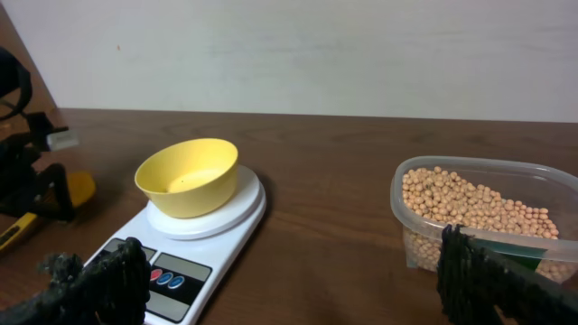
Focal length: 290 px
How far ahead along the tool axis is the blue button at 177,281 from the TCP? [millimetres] About 130 millimetres.
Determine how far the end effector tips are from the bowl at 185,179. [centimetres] 31.3 centimetres, roughly.
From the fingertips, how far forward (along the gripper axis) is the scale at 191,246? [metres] Roughly 0.170 metres ahead of the tips.
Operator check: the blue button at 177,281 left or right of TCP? Left.
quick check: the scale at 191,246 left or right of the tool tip For the scale at 191,246, it's left.
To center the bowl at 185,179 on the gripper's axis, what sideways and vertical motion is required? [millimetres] To center the bowl at 185,179 on the tool axis, the gripper moves 132 millimetres to the left and 108 millimetres down.
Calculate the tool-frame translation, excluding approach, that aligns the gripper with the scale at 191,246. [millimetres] The gripper should go 101 millimetres to the left and 139 millimetres down.
